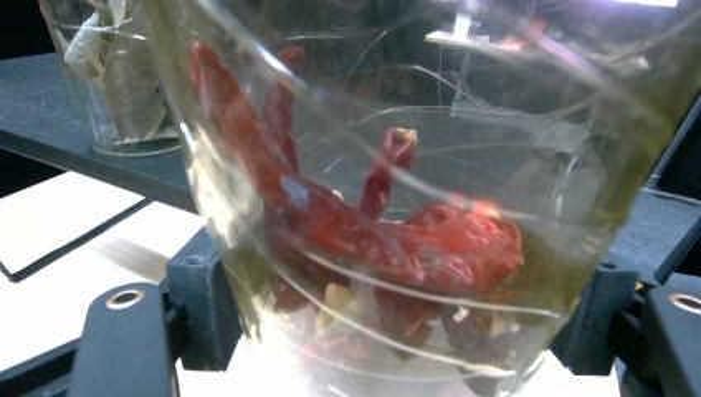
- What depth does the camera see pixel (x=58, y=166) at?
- 22.1cm
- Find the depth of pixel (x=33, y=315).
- 36.4cm
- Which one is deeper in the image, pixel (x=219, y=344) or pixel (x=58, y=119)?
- pixel (x=58, y=119)
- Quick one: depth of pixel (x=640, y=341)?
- 6.3cm
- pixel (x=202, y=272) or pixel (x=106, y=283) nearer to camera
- pixel (x=202, y=272)
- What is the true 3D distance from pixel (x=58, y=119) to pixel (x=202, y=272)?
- 25.7cm
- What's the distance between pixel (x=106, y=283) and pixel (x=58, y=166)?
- 23.7cm
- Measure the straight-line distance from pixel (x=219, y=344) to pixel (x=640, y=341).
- 7.9cm
